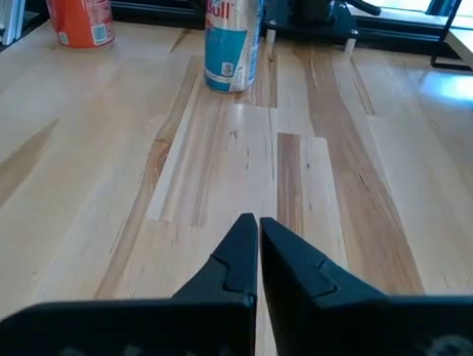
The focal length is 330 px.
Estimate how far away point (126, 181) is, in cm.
24.3
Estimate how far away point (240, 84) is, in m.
0.335
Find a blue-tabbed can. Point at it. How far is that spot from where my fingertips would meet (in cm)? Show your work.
Where the fingertips would meet: at (265, 228), depth ≈ 10.9 cm
Blue-tabbed can: at (234, 2), depth ≈ 28.1 cm
Ahead = object depth - fingertip depth = 28.1 - 10.9 = 17.2 cm
Right of the fingertips ≈ -0.9 cm
Down from the fingertips ≈ -16.2 cm
Straight-line distance = sqrt(ahead^2 + right^2 + down^2) = sqrt(17.2^2 + (-0.9)^2 + (-16.2)^2) = 23.6 cm
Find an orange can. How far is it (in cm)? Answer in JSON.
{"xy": [78, 3], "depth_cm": 34.6}
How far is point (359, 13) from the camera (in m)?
0.472
